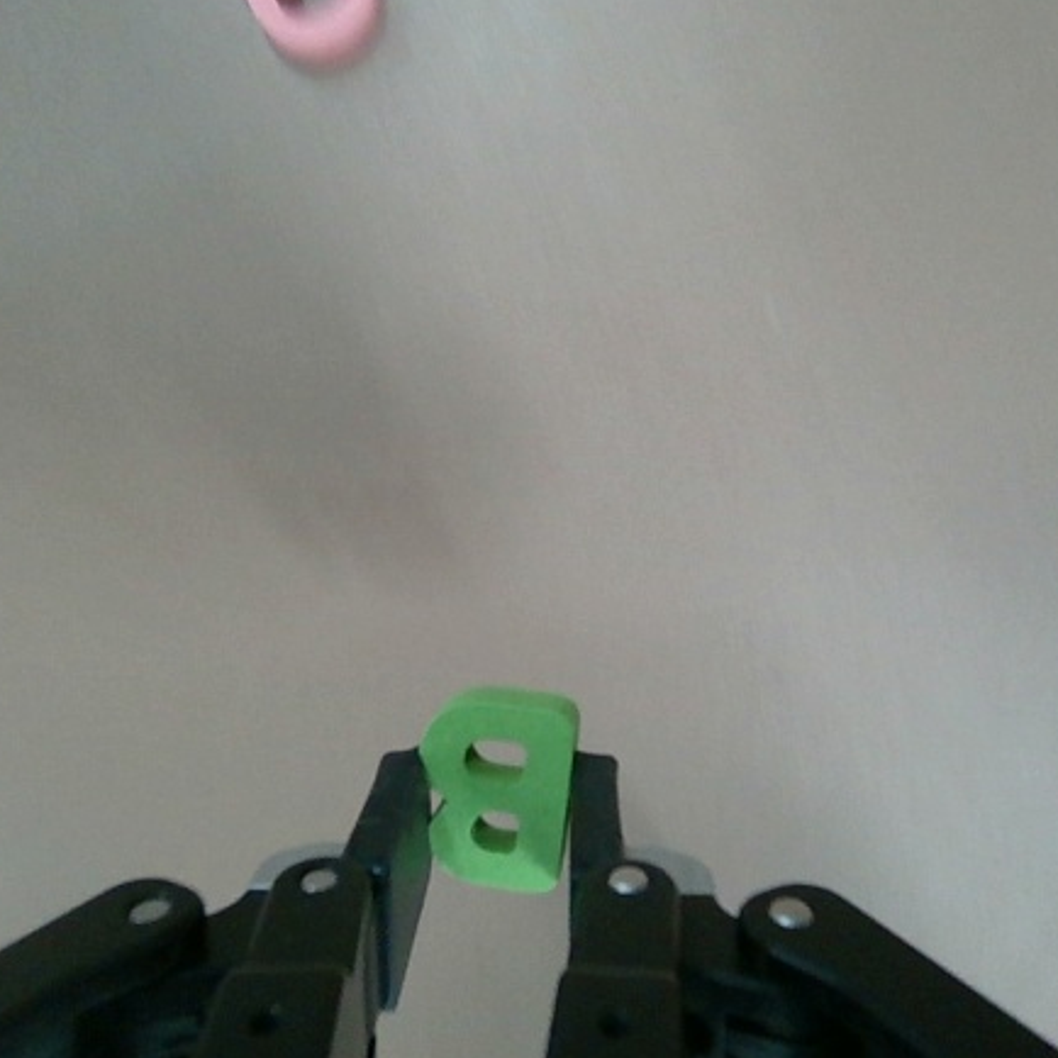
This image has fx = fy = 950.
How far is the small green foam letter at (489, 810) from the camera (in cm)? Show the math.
Physical span: about 3.3 cm
Edge pixels: (481, 882), (505, 688)
Span in pixels = sqrt((505 - 481)^2 + (882 - 688)^2) = 195 px
Depth = focal length * physical span / span in pixels = 950 * 3.3 / 195 = 16.1 cm
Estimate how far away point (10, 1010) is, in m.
0.093
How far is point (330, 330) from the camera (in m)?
0.244
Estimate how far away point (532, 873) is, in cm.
15.9
